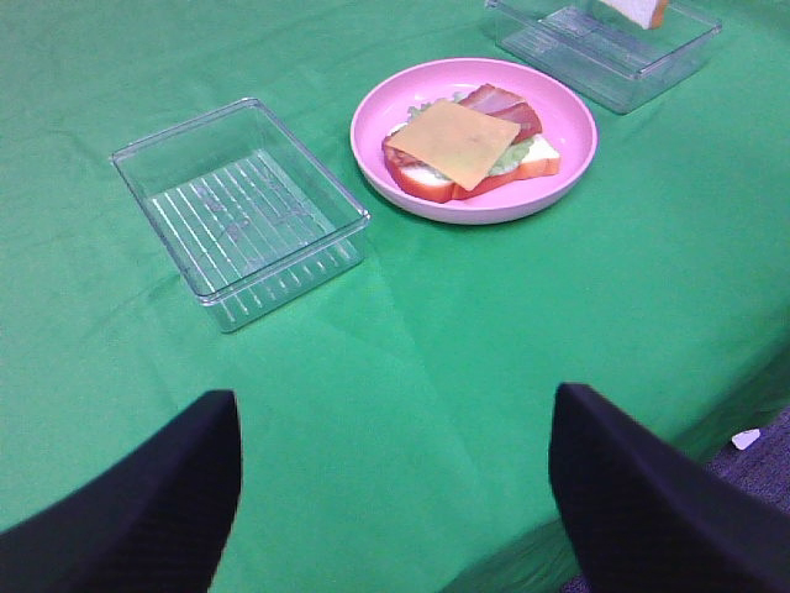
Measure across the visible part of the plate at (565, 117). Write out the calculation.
Physical span ≈ 20.7 cm
Edges: (351, 141), (596, 141)
Span in the image = 596 - 351 = 245 px
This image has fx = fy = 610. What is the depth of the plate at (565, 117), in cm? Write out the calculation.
Depth = focal length · physical span / span in the image = 610 · 20.7 / 245 = 51.5 cm
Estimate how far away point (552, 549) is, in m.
0.369
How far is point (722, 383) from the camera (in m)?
0.406
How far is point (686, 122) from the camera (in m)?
0.569
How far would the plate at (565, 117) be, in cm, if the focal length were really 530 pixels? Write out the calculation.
Depth = focal length · physical span / span in the image = 530 · 20.7 / 245 = 44.8 cm
